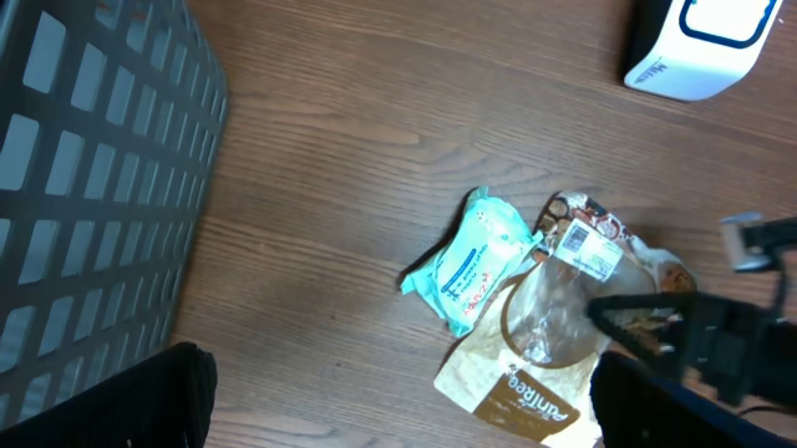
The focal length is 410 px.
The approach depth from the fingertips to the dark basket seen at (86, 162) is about 4.1 inches.
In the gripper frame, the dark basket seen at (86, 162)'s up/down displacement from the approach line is 0.7 inches up.
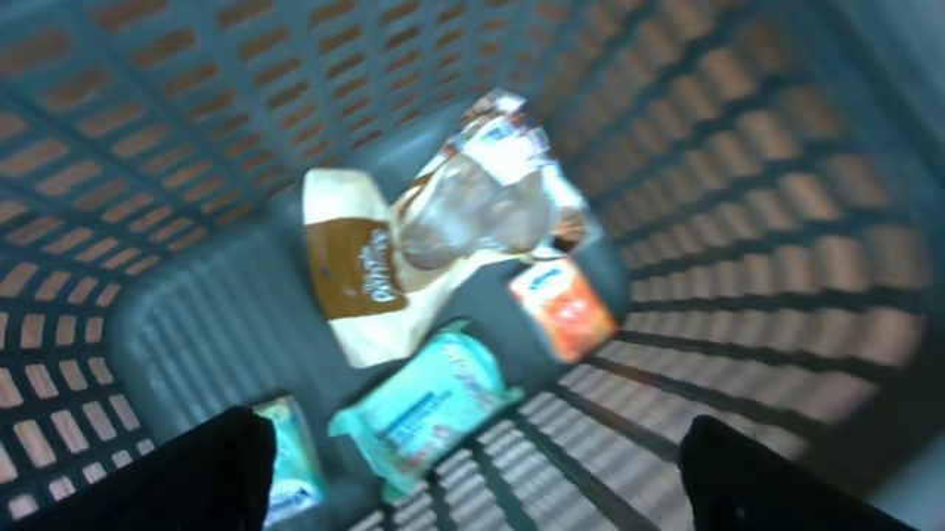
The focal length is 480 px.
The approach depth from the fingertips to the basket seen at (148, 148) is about 6.5 inches.
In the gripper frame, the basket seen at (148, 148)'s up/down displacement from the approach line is 0.9 inches up.
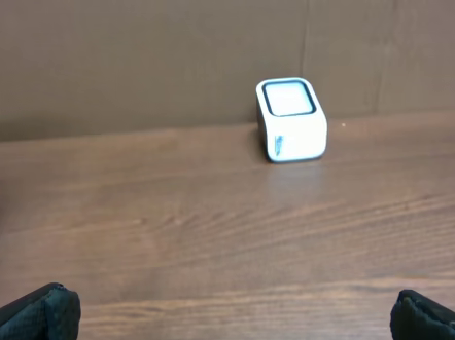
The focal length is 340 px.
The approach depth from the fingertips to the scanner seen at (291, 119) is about 16.0 inches.
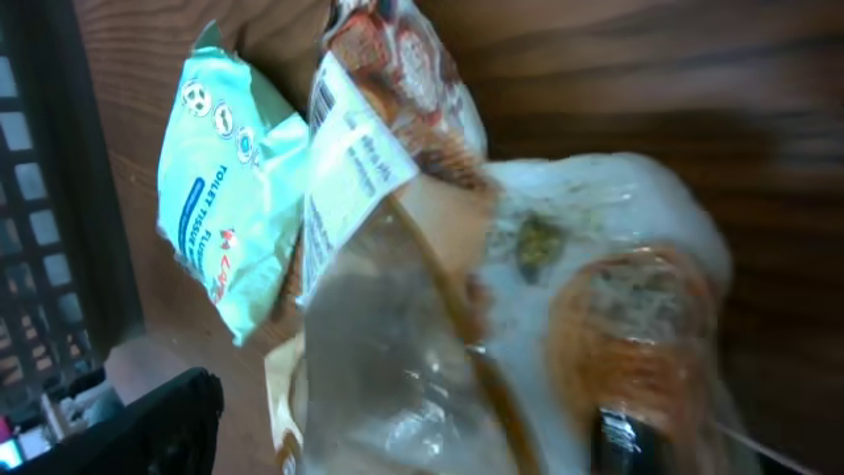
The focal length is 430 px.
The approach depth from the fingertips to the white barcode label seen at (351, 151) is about 0.9 inches.
